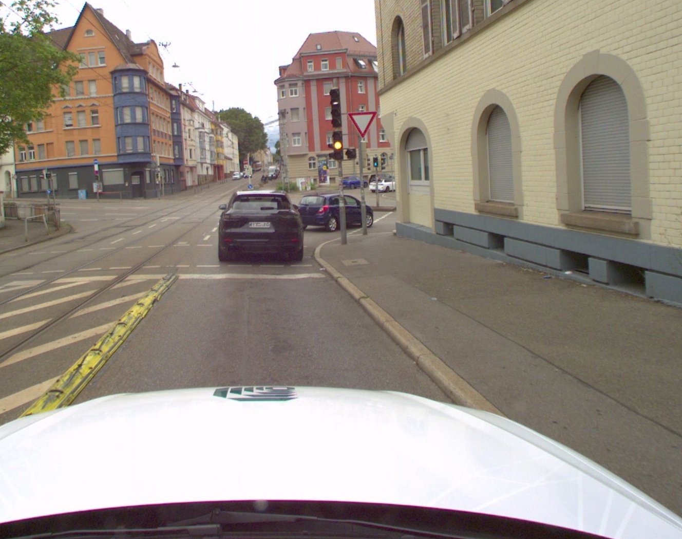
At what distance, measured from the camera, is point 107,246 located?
14.5m

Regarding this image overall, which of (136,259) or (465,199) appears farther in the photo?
(136,259)

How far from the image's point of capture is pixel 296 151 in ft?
216

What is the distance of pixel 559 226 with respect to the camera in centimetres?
780

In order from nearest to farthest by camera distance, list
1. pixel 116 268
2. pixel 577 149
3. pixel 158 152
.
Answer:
pixel 577 149 < pixel 116 268 < pixel 158 152

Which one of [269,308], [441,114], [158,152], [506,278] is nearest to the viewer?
[269,308]

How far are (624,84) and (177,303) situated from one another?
6.16 metres

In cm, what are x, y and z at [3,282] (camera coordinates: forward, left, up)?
(901, 674, -32)

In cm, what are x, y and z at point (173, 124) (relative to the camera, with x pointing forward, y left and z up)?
(6754, 2453, 2066)

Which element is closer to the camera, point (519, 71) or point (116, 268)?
point (519, 71)

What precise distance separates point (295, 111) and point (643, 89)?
6306 cm

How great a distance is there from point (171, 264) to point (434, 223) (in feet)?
20.7

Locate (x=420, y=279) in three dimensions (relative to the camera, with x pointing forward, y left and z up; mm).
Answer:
(8309, -1153, -127)

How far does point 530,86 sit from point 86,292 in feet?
25.3

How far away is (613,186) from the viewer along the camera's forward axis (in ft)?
22.7

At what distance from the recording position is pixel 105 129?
50.7 metres

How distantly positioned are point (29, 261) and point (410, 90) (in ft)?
36.1

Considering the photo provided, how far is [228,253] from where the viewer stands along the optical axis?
1074 cm

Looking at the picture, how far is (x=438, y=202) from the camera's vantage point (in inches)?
481

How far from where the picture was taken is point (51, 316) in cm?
622

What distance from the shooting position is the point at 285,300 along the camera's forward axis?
291 inches

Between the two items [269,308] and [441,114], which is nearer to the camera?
[269,308]

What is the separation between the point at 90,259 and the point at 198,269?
3718mm
